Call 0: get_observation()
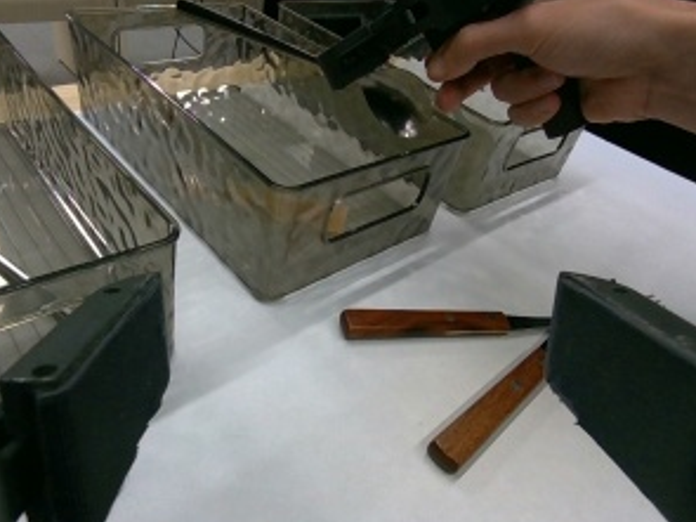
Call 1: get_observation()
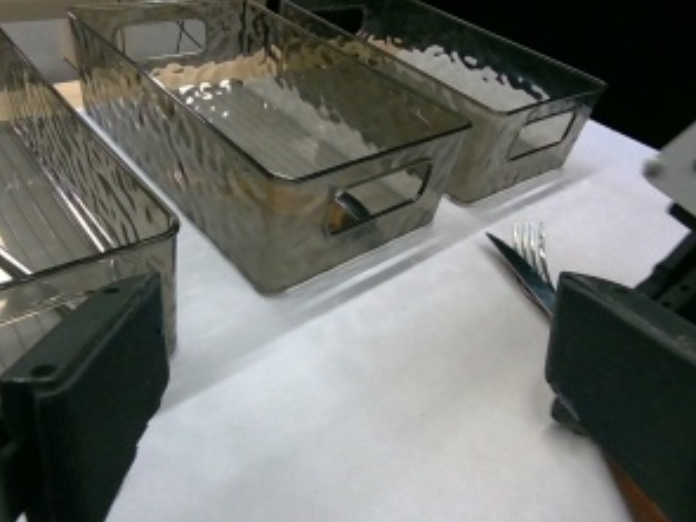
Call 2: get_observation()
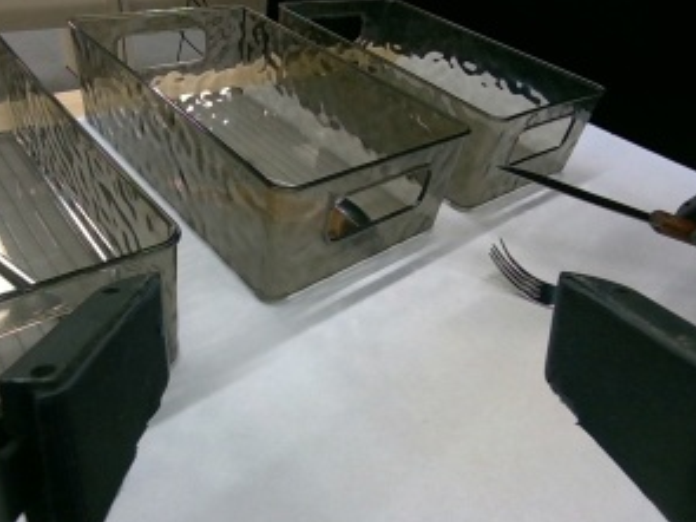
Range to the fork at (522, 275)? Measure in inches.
~13.5 in
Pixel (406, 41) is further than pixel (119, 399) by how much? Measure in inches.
~19.2 in
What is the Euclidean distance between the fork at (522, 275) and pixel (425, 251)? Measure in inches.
~2.5 in
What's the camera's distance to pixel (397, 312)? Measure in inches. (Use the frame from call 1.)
~11.6 in
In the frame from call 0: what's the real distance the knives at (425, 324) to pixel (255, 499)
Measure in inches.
~5.1 in
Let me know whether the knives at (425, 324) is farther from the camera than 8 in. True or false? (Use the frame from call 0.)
true
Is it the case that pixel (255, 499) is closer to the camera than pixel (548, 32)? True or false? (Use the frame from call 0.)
true
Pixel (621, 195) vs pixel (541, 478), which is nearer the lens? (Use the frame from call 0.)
pixel (541, 478)
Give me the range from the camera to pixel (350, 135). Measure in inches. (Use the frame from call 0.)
~15.9 in
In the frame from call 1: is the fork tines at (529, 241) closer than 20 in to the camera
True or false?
true
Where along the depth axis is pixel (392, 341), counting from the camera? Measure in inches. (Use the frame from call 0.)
~11.1 in
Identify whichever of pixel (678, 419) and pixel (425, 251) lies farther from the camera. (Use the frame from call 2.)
pixel (425, 251)
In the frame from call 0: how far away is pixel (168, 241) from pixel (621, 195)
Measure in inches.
~16.9 in
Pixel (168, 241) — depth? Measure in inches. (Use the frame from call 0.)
~7.5 in
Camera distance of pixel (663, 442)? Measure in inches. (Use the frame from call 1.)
~2.8 in
